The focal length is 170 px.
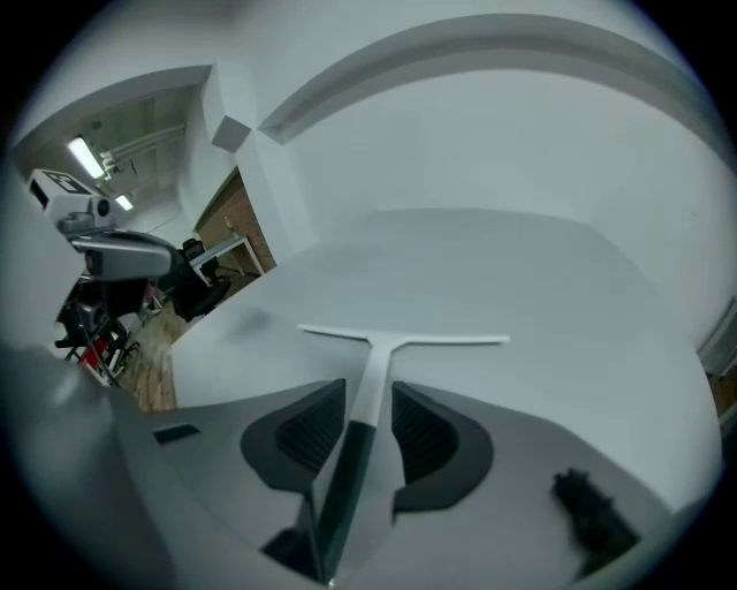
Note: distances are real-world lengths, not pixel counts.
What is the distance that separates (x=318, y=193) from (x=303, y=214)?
260 millimetres

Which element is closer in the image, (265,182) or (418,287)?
(418,287)

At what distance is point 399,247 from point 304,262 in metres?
0.272

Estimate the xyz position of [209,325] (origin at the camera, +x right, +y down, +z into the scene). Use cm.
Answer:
(-37.2, 6.9, 31.4)

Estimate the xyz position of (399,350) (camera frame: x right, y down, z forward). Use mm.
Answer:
(32, 61, 185)

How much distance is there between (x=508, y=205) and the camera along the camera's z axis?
0.570 m

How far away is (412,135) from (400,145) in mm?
75

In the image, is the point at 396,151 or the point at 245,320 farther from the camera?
the point at 396,151

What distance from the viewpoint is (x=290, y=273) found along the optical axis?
0.438 m

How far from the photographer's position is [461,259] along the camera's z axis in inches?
12.63

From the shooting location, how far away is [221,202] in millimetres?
1921

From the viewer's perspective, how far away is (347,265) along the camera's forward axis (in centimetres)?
39.9

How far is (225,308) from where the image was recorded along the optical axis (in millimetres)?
364

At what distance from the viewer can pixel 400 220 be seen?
64.7 cm

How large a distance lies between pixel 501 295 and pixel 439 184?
2.252 ft

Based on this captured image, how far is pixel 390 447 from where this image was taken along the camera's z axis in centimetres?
10.9

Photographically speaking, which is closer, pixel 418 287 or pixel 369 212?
pixel 418 287

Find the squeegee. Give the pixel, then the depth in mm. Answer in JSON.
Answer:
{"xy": [375, 350], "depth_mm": 167}
